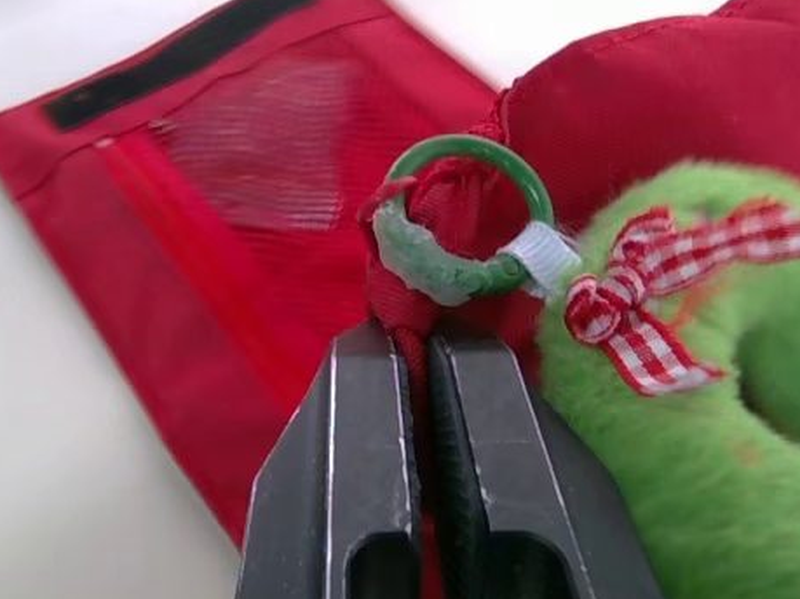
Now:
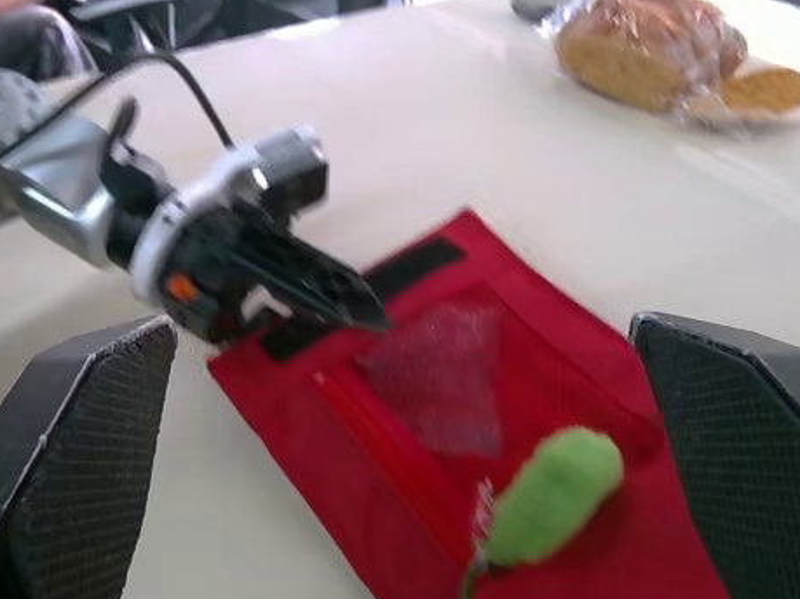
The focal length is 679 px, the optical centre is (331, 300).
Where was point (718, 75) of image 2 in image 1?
out of view
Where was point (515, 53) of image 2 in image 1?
out of view
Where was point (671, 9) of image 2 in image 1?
out of view
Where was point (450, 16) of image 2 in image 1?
out of view
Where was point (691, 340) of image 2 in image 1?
on the gripper
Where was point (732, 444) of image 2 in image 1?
on the gripper
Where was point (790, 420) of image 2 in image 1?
on the gripper
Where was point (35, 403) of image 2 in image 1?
on the gripper
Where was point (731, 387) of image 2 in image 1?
on the gripper
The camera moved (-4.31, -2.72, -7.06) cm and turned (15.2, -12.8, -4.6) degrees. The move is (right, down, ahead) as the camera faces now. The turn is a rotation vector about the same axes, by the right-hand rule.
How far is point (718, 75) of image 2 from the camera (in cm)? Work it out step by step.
In image 1: out of view, so can't triangulate
Depth by eye ≈ 52.2 cm
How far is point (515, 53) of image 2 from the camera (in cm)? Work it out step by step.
In image 1: out of view, so can't triangulate
Depth by eye ≈ 66.4 cm
